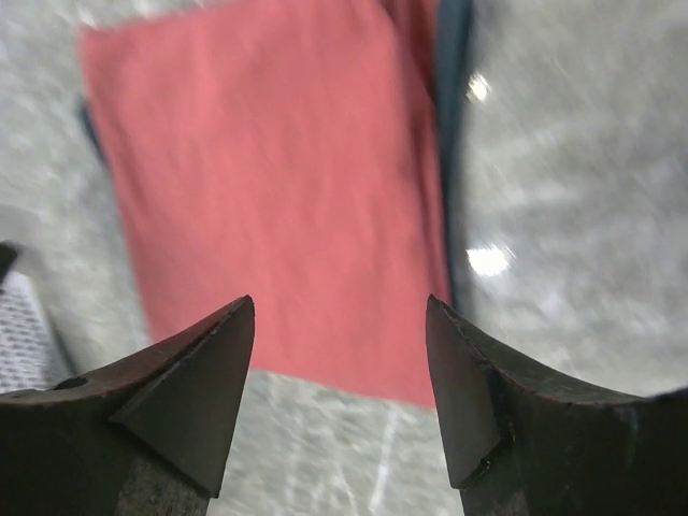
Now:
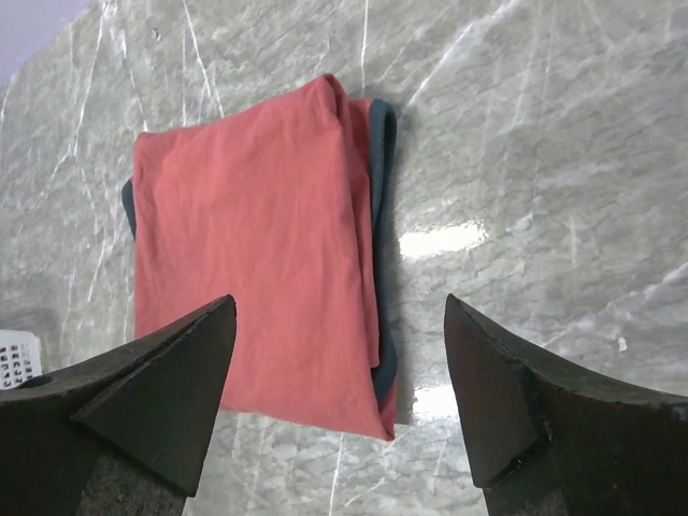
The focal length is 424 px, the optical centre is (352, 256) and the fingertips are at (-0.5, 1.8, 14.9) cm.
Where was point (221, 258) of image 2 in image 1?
[230, 208]
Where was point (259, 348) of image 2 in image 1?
[293, 317]
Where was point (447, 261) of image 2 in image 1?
[538, 218]
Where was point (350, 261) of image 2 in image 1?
[412, 224]
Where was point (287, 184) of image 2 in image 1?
[313, 113]
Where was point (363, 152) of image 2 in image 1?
[423, 61]
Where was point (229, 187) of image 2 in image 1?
[227, 115]
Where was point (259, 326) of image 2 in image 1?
[290, 291]
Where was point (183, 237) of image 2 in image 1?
[172, 176]
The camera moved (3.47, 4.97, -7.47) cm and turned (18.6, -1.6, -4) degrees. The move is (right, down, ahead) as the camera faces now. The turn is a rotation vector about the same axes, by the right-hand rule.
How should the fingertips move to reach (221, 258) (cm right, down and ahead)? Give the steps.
In image 1: (230, 208)
Lens distortion: small
Corrected for the turn = (230, 208) rotated by (-18.6, 1.6, 4) degrees = (240, 339)
Parallax in y = 339 - 258 = 81 px
Pixels from centre = 339 - 256 = 83 px
Depth = (focal length * move down - pixels from centre * move ahead) / parallax = (424 * 4.97 - 83 * (-7.47)) / 81 = (2107.28 - (-620.01)) / 81 = 2727.29 / 81 = 33.7 cm
Right of the camera = (x - centre x) * depth / focal length = (221 - 352) * 33.7 / 424 = -10.4 cm
Down from the camera = (y - centre y) * depth / focal length = (258 - 256) * 33.7 / 424 = 0.2 cm
Offset = (right, down, depth) - fingertips = (-10.4, 0.2, 33.7) - (-0.5, 1.8, 14.9) = (-9.9, -1.6, 18.8) cm
Between the fingers? no
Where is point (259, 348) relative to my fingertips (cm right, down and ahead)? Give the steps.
In image 1: (293, 317)
Lens distortion: small
Corrected for the turn = (293, 317) rotated by (-18.6, 1.6, 4) degrees = (290, 465)
Parallax in y = 465 - 348 = 117 px
Pixels from centre = 465 - 256 = 209 px
Depth = (focal length * move down - pixels from centre * move ahead) / parallax = (424 * 4.97 - 209 * (-7.47)) / 117 = (2107.28 - (-1561.23)) / 117 = 3668.51 / 117 = 31.4 cm
Right of the camera = (x - centre x) * depth / focal length = (259 - 352) * 31.4 / 424 = -6.9 cm
Down from the camera = (y - centre y) * depth / focal length = (348 - 256) * 31.4 / 424 = 6.8 cm
Offset = (right, down, depth) - fingertips = (-6.9, 6.8, 31.4) - (-0.5, 1.8, 14.9) = (-6.4, 5.0, 16.5) cm
Between the fingers? no
